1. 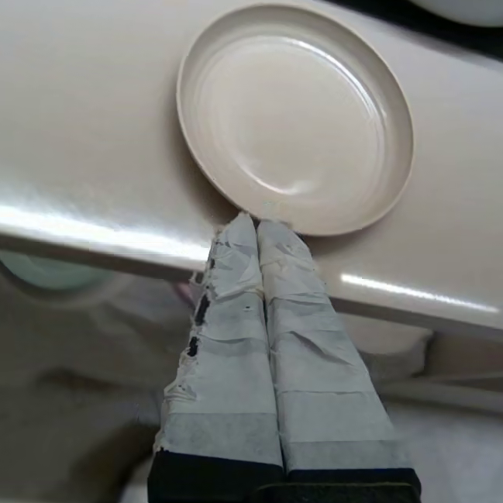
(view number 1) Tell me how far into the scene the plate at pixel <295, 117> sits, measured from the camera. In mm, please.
408
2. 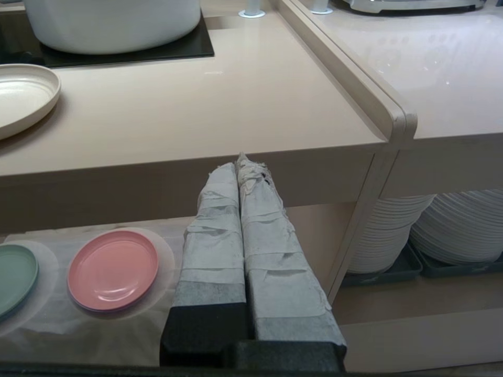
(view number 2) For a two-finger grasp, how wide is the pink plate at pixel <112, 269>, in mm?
192
